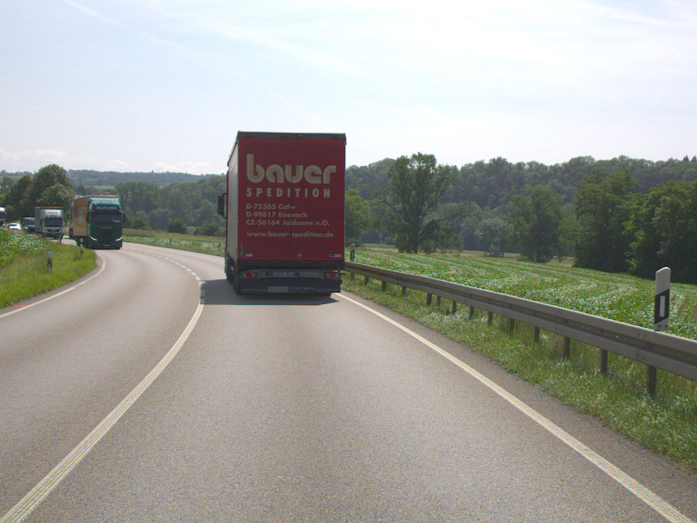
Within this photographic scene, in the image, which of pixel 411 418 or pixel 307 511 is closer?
pixel 307 511

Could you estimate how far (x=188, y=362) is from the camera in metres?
18.2

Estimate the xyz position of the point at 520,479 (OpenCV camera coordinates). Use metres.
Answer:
(1.09, 1.37, 9.78)

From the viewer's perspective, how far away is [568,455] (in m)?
10.9

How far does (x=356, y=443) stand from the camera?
11.3m

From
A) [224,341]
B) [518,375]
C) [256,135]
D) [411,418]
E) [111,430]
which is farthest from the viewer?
[256,135]

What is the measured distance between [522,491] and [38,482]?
3.01 metres

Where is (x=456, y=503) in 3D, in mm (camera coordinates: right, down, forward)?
(629, 1395, 8959)

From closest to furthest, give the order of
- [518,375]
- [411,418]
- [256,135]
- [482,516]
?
[482,516] < [411,418] < [518,375] < [256,135]

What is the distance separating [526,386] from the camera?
15857mm

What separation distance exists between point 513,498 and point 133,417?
183 inches

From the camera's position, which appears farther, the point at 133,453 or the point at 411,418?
the point at 411,418

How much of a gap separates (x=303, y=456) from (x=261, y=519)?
2.35m

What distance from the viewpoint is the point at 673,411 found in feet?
40.4

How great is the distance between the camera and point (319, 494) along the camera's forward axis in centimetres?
914

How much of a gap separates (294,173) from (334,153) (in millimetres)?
1026

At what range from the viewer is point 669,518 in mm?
8385

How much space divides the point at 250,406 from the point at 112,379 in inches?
110

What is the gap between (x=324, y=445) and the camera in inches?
442

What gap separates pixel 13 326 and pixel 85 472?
50.9 ft

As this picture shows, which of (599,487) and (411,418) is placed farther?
(411,418)

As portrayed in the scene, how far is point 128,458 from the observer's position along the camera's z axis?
10.4m

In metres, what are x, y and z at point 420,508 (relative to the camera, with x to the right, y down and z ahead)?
(0.41, 1.39, 8.70)
